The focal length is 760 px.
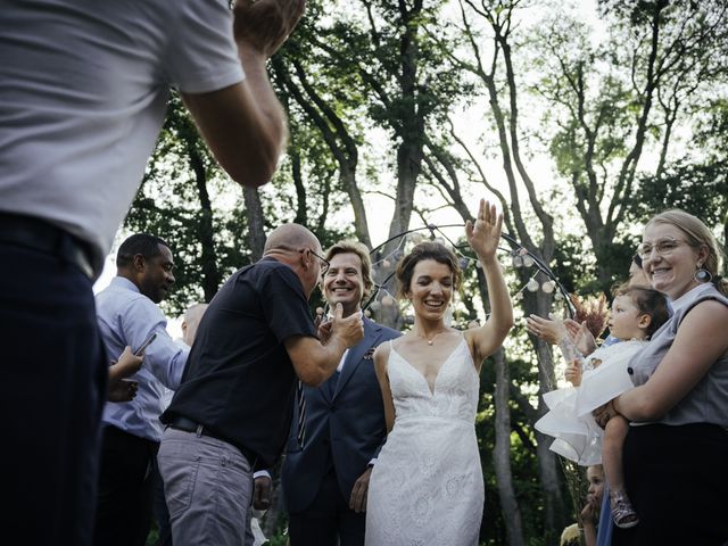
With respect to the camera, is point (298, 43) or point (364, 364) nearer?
point (364, 364)

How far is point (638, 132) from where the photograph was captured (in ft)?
66.1

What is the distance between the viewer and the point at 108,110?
1171 mm

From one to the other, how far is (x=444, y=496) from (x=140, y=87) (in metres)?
3.34

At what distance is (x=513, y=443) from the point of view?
99.9 ft

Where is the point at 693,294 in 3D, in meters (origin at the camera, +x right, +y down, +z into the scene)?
(1.46, 0.09, 3.37)

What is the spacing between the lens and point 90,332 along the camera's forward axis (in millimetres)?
1114

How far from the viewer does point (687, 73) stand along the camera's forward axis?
20.4m

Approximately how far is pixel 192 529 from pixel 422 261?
231 cm

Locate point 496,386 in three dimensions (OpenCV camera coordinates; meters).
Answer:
(3.55, 3.03, 20.31)

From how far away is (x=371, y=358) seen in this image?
16.1ft

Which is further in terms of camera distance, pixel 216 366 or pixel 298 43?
pixel 298 43

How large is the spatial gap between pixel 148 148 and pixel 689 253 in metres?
2.96

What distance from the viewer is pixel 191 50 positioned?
1229 mm

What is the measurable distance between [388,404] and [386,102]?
13489 mm

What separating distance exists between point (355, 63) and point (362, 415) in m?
14.1

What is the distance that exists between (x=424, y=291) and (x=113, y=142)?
11.7 feet

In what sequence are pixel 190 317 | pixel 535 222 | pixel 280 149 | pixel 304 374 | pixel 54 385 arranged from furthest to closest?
pixel 535 222, pixel 190 317, pixel 304 374, pixel 280 149, pixel 54 385

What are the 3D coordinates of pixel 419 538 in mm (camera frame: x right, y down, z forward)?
(292, 1407, 4020)

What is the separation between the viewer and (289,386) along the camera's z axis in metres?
3.34

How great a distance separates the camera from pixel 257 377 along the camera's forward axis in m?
3.21

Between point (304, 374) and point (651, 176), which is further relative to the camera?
point (651, 176)

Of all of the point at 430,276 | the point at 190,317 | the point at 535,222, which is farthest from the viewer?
the point at 535,222
